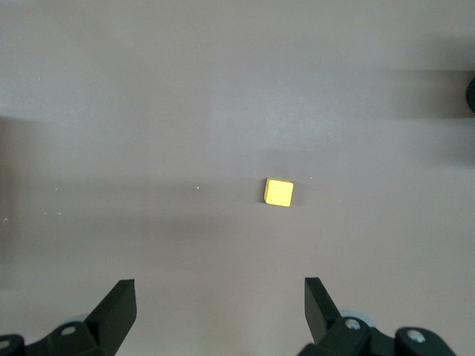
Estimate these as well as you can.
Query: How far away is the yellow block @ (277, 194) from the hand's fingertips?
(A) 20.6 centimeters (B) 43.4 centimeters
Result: B
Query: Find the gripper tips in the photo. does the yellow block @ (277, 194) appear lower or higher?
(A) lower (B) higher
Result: B
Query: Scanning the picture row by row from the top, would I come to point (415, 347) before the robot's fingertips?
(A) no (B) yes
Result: A
